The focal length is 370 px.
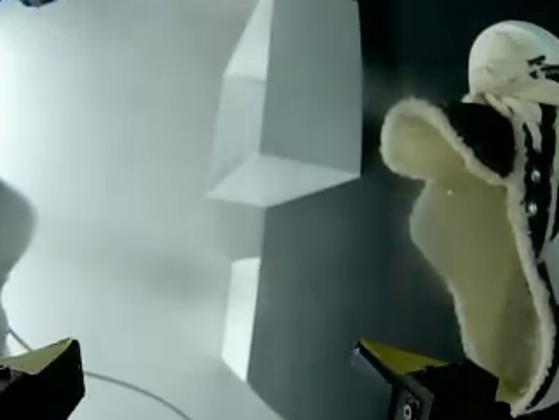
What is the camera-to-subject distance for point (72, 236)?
145.1cm

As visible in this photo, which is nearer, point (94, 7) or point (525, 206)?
point (525, 206)

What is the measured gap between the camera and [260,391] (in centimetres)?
67.3

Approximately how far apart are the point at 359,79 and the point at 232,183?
0.267m

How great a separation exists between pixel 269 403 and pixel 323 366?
0.216 m

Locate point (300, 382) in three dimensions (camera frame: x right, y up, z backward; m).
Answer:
(0.039, -0.263, -0.525)

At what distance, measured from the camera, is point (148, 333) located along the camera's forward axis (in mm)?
1512

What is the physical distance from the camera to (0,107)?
1383 mm

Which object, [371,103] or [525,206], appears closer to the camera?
[525,206]

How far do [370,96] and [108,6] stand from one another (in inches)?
71.48

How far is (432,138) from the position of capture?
191 millimetres

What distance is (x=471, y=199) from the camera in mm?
213

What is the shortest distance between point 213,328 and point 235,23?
1.589 metres

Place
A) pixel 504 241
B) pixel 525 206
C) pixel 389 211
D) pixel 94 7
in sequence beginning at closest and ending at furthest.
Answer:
1. pixel 525 206
2. pixel 504 241
3. pixel 389 211
4. pixel 94 7

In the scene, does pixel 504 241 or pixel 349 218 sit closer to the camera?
pixel 504 241

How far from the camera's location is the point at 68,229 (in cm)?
144.9

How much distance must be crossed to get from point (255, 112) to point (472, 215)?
67.4cm

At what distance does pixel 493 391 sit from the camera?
0.075 meters

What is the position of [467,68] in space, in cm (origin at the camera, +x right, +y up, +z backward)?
(18.2, 13.0, -29.8)

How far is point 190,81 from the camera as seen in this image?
1717 millimetres

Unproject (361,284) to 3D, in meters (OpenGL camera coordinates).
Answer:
(0.100, -0.089, -0.431)

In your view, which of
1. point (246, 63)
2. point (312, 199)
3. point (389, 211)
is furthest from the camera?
point (246, 63)

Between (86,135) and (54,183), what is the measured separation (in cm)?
27.3
